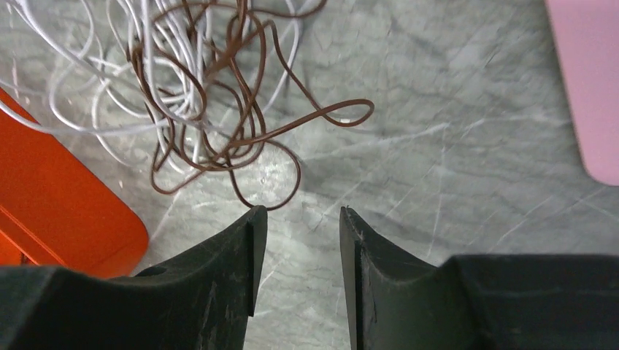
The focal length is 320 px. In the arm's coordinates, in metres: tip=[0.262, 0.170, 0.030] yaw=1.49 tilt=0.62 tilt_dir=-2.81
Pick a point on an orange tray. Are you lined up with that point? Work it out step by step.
Orange tray: pixel (69, 226)
Spot straight below the gripper: (316, 195)
Error right in the image ≈ -0.135 m
Error up in the image ≈ -0.019 m
Image right, in the arm's axes = (cos(yaw), sin(yaw)) = (cos(1.49), sin(1.49)) = (0.081, 0.997)
Image up, in the arm's axes = (-sin(yaw), cos(yaw)) = (-0.997, 0.081)
Move = error right · image right + error up · image up = -0.135 · (0.081, 0.997) + (-0.019) · (-0.997, 0.081) = (0.008, -0.136) m
Goal = tip + move = (0.262, 0.170) + (0.008, -0.136) = (0.270, 0.034) m
Distance to move = √(0.008² + (-0.136)²) = 0.136 m
Lined up (within 0.02 m)? 0.136 ≥ 0.02, so no
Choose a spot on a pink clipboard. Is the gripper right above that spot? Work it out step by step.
Pink clipboard: pixel (583, 18)
Spot straight below the gripper: (316, 195)
Error right in the image ≈ 0.104 m
Error up in the image ≈ 0.082 m
Image right, in the arm's axes = (cos(yaw), sin(yaw)) = (cos(1.49), sin(1.49)) = (0.081, 0.997)
Image up, in the arm's axes = (-sin(yaw), cos(yaw)) = (-0.997, 0.081)
Move = error right · image right + error up · image up = 0.104 · (0.081, 0.997) + 0.082 · (-0.997, 0.081) = (-0.073, 0.110) m
Goal = tip + move = (0.262, 0.170) + (-0.073, 0.110) = (0.189, 0.280) m
Distance to move = √((-0.073)² + 0.110²) = 0.132 m
Lined up (within 0.02 m)? 0.132 ≥ 0.02, so no
